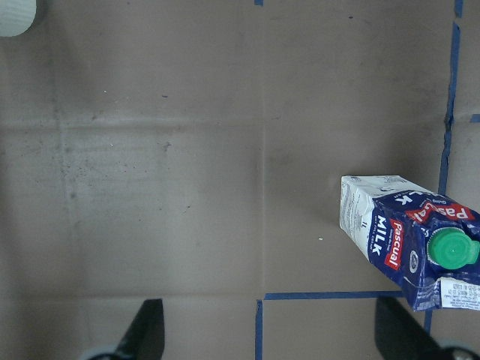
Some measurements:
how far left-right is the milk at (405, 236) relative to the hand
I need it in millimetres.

Looks like 125mm to the right.

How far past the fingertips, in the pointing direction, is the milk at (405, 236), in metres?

Looks like 0.134m.

